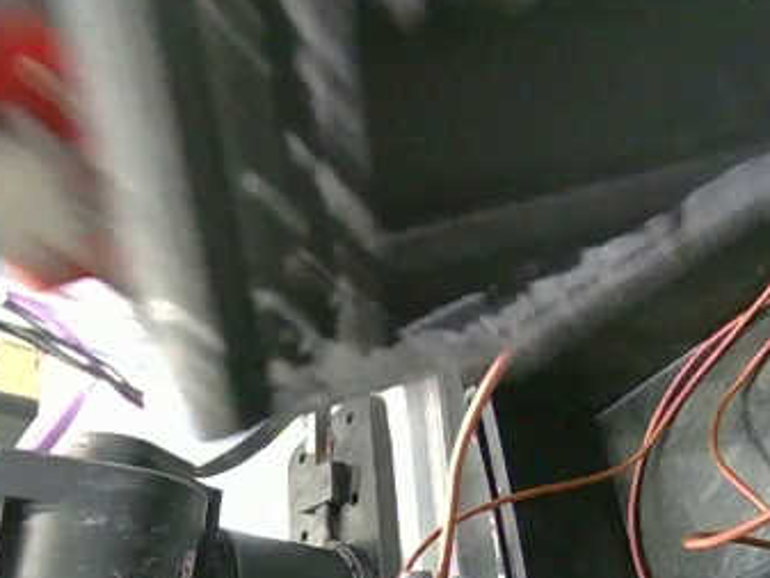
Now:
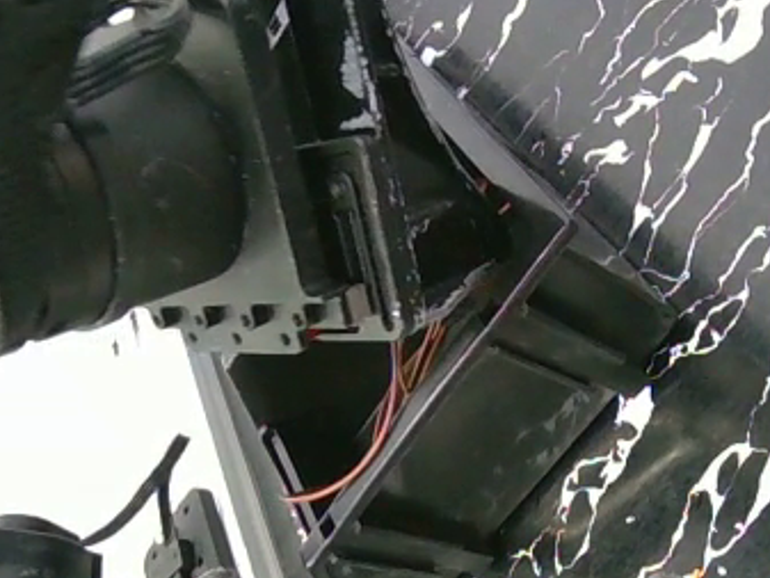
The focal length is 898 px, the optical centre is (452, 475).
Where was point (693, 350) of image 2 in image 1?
out of view
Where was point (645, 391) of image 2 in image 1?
out of view
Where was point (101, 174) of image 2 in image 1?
moved
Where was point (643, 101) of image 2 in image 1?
out of view
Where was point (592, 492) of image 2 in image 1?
out of view
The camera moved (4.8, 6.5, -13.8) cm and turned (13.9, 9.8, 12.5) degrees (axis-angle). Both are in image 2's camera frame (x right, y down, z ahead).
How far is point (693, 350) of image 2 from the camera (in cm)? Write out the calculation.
In image 1: out of view, so can't triangulate
Estimated depth ≈ 29.9 cm
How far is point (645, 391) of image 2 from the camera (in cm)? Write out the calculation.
In image 1: out of view, so can't triangulate
Estimated depth ≈ 31.0 cm
